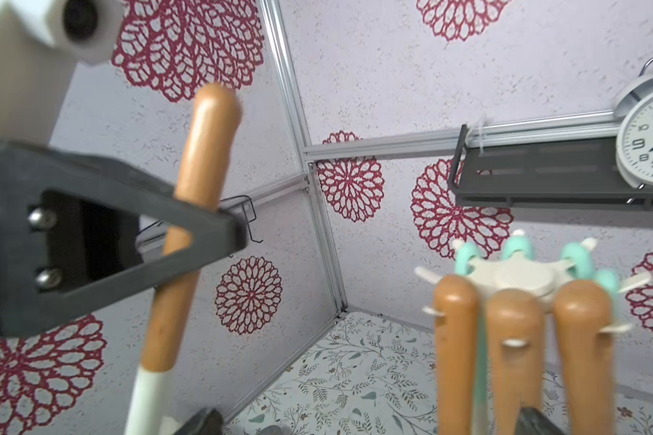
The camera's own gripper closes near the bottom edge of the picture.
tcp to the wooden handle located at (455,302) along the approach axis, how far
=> About 5.4 cm.
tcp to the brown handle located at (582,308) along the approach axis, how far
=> About 3.5 cm.
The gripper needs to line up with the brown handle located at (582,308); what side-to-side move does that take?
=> Around 7.9 cm right.
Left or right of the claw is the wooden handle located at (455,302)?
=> From what I can see, right.
